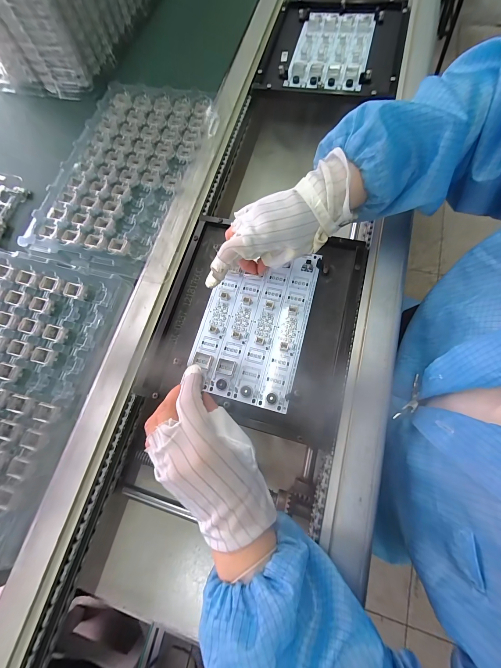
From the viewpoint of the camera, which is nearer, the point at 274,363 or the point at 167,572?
the point at 274,363

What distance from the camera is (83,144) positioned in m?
0.417

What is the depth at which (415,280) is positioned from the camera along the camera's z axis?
1151mm

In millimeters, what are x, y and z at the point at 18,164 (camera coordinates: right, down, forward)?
(-377, -275, 433)

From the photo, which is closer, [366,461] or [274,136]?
[366,461]

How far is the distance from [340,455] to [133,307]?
0.306 metres

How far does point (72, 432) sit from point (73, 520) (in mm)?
90

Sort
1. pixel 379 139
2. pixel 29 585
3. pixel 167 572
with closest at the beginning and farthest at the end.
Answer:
pixel 379 139, pixel 29 585, pixel 167 572

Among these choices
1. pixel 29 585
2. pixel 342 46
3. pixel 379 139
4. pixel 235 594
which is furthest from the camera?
pixel 342 46

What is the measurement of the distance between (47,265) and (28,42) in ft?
1.239

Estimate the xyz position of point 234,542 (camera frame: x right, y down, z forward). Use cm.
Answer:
(-1.3, 16.1, 20.5)

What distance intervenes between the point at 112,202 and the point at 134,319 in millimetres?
182

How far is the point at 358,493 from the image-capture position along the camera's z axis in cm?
26.2

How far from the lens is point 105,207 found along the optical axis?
383mm

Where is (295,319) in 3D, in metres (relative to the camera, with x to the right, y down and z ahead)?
(0.056, -0.018, 0.332)

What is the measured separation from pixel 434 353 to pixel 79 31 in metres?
0.721

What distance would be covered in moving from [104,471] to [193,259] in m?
0.284

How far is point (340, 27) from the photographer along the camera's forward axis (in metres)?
0.495

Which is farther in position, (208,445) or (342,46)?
(342,46)

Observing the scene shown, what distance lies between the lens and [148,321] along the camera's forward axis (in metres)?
0.345

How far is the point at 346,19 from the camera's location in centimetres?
49.4

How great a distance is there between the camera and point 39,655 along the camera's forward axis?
270 mm

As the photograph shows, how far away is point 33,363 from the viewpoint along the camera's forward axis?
0.326 metres
